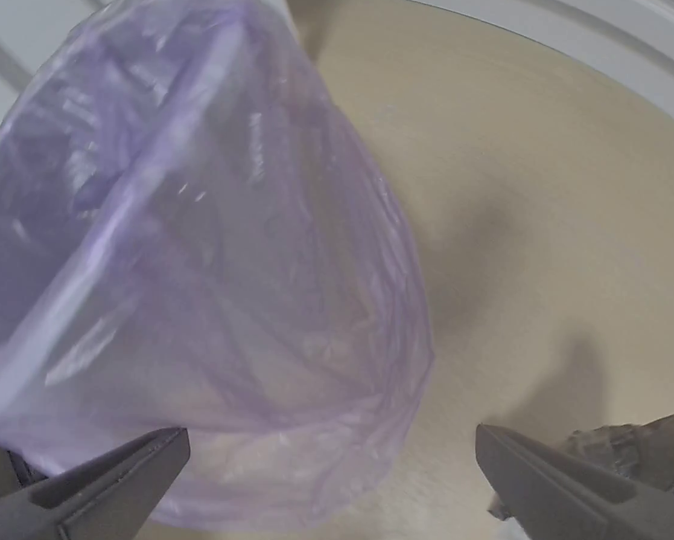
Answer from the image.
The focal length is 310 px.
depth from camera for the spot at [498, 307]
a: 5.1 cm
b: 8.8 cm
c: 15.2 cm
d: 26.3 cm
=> d
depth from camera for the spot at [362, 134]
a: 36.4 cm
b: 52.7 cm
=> a
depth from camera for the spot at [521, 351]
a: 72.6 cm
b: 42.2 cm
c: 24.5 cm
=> c
